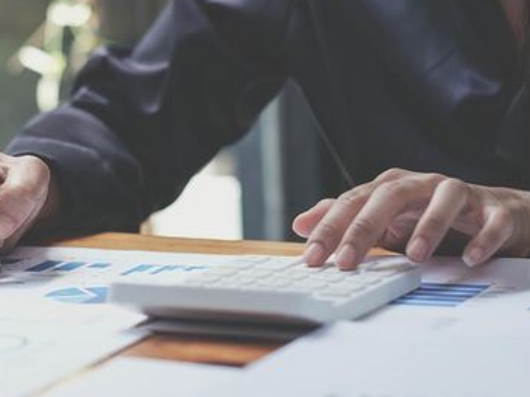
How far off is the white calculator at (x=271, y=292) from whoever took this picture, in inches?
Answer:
40.9 in
